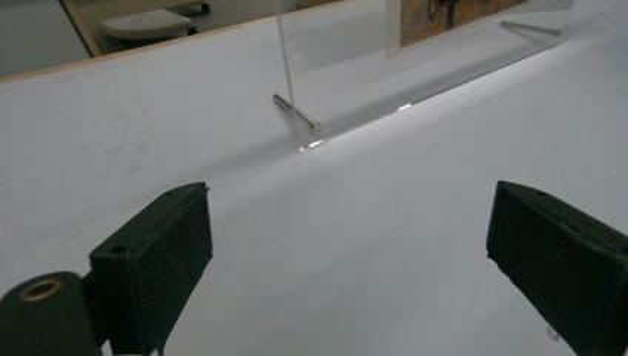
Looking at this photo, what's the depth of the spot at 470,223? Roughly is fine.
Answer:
The camera is 8 inches from the spot at 470,223.
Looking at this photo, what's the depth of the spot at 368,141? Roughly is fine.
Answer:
The camera is 10 inches from the spot at 368,141.
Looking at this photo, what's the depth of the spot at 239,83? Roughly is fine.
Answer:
The camera is 12 inches from the spot at 239,83.
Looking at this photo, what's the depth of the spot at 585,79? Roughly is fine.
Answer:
The camera is 12 inches from the spot at 585,79.
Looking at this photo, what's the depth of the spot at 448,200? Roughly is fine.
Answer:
The camera is 8 inches from the spot at 448,200.
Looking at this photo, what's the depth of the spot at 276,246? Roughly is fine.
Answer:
The camera is 7 inches from the spot at 276,246.
